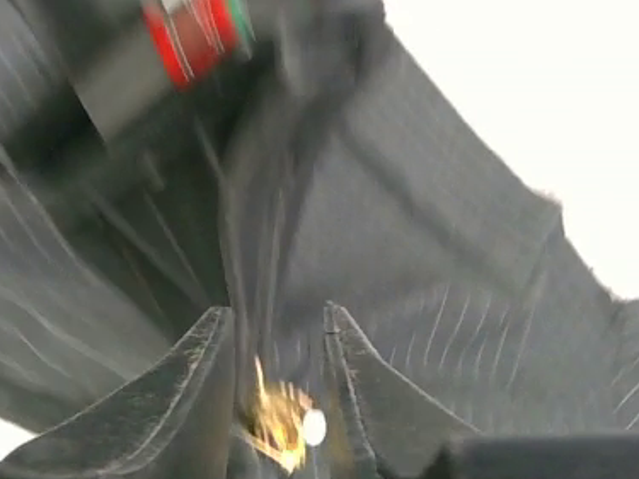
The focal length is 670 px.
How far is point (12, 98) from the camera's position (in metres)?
0.38

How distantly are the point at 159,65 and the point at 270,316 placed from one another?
8.4 centimetres

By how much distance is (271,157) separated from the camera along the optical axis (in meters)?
0.15

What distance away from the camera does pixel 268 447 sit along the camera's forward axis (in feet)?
0.68

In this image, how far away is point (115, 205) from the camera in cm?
17.6

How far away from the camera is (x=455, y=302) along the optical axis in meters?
0.39

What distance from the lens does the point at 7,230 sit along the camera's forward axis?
1.179 feet

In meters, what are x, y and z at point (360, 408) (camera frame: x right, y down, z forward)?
(0.005, 0.023, 0.090)

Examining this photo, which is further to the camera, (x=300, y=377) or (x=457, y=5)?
(x=457, y=5)

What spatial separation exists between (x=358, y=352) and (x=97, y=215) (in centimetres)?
9.8

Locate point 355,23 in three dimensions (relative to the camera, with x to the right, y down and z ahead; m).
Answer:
(0.008, -0.050, 0.154)

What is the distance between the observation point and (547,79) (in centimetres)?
44.9

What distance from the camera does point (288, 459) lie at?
0.676 feet

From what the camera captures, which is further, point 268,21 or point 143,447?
point 268,21

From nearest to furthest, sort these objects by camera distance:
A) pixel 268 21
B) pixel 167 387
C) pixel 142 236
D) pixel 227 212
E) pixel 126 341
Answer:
pixel 167 387 → pixel 268 21 → pixel 227 212 → pixel 142 236 → pixel 126 341

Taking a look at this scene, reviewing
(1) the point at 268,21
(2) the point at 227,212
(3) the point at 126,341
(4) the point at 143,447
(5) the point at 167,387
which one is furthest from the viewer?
(3) the point at 126,341

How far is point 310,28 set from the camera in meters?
0.14

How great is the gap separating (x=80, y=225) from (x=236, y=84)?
0.245ft

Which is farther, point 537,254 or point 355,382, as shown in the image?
point 537,254

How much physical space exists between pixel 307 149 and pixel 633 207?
33.9 centimetres

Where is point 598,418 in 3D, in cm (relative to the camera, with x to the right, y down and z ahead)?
(15.9, 10.2, 38.4)

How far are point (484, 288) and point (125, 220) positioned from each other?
0.871 ft

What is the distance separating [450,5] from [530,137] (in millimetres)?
104
